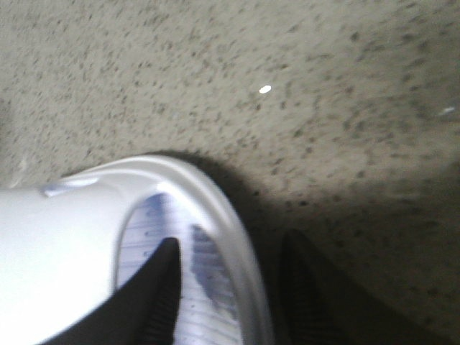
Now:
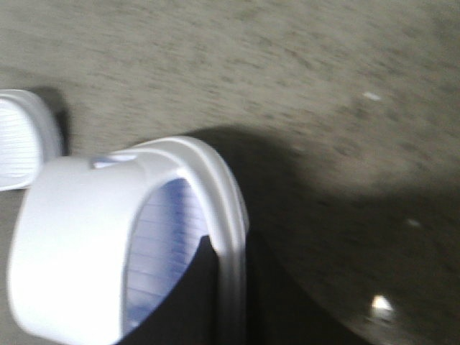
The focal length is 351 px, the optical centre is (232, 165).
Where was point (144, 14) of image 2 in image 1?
[57, 27]
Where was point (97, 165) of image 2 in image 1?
moved
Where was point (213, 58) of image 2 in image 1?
[126, 67]
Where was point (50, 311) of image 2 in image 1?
out of view
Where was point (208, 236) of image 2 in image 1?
moved
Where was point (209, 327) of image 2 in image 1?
on the gripper
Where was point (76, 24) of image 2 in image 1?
out of view
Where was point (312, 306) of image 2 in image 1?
on the gripper
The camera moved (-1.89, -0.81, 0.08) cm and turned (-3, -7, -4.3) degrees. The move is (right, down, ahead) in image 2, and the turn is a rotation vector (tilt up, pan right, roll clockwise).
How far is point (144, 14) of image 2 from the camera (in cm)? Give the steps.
Same point in image 1: (57, 27)
Lens distortion: small
With the camera's turn undone = (57, 27) rotated by (3, 7, 4.3) degrees = (115, 2)
Parallax in x = 115 - 144 = -29 px
Pixels from centre = 115 - 232 = -117 px
Depth = (focal length * move right - pixels from centre * move ahead) / parallax = (351 * (-1.89) - (-117) * 0.08) / (-29) = (-663.39 - (-9.36)) / (-29) = -654.03 / (-29) = 22.6 cm
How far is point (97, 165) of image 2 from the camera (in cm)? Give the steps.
Same point in image 1: it moved, so can't triangulate
Estimated depth: about 14.6 cm
